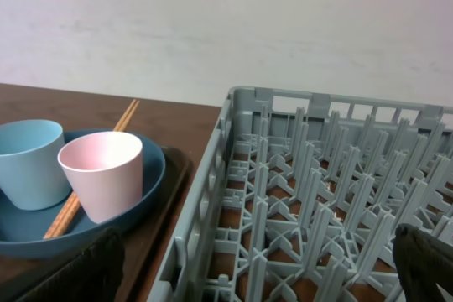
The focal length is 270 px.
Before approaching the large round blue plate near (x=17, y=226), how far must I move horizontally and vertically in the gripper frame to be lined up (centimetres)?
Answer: It's 25.1 centimeters to the left and 12.2 centimeters down.
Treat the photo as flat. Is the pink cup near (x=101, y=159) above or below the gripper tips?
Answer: The pink cup near (x=101, y=159) appears above the gripper tips in the photo.
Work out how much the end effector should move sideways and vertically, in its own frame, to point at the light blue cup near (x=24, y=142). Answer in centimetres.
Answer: The alignment correction needed for the light blue cup near (x=24, y=142) in the gripper's frame is 25.8 centimeters to the left and 4.7 centimeters down.
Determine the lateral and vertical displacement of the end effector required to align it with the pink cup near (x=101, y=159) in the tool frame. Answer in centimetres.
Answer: In the tool frame, pointing the fingers straight at the pink cup near (x=101, y=159) calls for a shift of 17.2 centimeters to the left and 6.5 centimeters down.
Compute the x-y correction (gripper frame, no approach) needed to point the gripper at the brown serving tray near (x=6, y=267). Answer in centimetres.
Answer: The in-plane displacement from the gripper axis to the brown serving tray near (x=6, y=267) amounts to 23.0 centimeters to the left and 13.2 centimeters down.
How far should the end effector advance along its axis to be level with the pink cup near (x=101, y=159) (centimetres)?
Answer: 19.9 centimeters more.
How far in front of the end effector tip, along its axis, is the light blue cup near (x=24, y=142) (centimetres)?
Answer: 20.6 centimeters or so.
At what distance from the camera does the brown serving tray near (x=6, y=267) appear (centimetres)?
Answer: It's 25.1 centimeters away.
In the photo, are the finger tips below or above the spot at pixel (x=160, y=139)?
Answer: In the photo, the finger tips are below the spot at pixel (x=160, y=139).
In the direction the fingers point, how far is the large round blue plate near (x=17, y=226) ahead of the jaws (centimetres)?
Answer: 15.3 centimeters.
